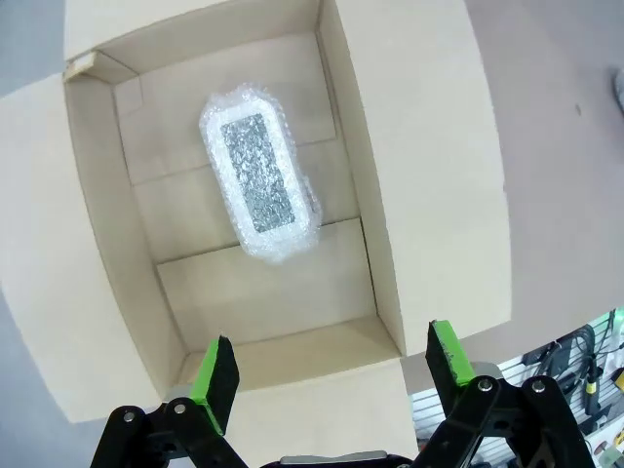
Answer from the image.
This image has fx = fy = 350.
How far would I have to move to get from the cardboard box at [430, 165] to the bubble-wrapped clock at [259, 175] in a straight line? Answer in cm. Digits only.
15
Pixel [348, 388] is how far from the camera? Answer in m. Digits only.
0.33
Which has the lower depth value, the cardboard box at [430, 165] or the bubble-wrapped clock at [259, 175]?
cardboard box
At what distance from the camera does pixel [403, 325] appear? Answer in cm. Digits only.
31
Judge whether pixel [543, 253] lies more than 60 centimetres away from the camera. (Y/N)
N
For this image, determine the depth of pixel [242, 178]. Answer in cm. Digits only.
32
